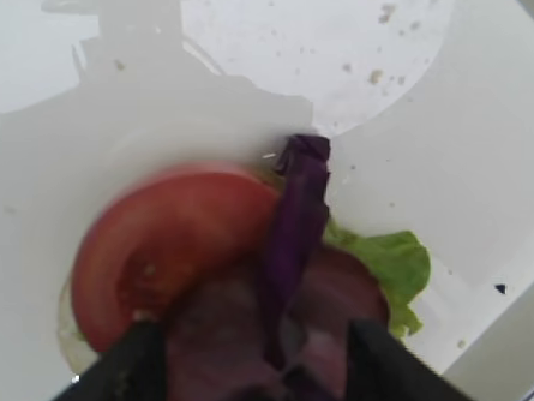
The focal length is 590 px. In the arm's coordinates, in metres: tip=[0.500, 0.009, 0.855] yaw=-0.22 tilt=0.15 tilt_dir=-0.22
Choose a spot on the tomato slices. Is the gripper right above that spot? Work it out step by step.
Tomato slices: at (162, 250)
Spot straight below the gripper: (242, 306)
Gap right in the image ≈ -0.018 m
Gap up in the image ≈ 0.013 m
Image right, in the arm's axes = (cos(yaw), sin(yaw)) = (cos(-0.22), sin(-0.22)) = (0.976, -0.218)
Image up, in the arm's axes = (-sin(yaw), cos(yaw)) = (0.218, 0.976)
Move = gap right · image right + gap up · image up = -0.018 · (0.976, -0.218) + 0.013 · (0.218, 0.976) = (-0.015, 0.017) m
New position = tip + move = (0.500, 0.009) + (-0.015, 0.017) = (0.485, 0.026) m
Length of the move = √((-0.015)² + 0.017²) = 0.023 m
Lined up (within 0.02 m)? 0.023 ≥ 0.02, so no
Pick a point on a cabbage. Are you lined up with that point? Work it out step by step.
Cabbage: at (288, 269)
Spot straight below the gripper: (242, 306)
Gap right in the image ≈ 0.010 m
Gap up in the image ≈ 0.009 m
Image right, in the arm's axes = (cos(yaw), sin(yaw)) = (cos(-0.22), sin(-0.22)) = (0.976, -0.218)
Image up, in the arm's axes = (-sin(yaw), cos(yaw)) = (0.218, 0.976)
Move = gap right · image right + gap up · image up = 0.010 · (0.976, -0.218) + 0.009 · (0.218, 0.976) = (0.012, 0.007) m
New position = tip + move = (0.500, 0.009) + (0.012, 0.007) = (0.512, 0.016) m
Length of the move = √(0.012² + 0.007²) = 0.014 m
Lined up (within 0.02 m)? 0.014 < 0.02, so yes
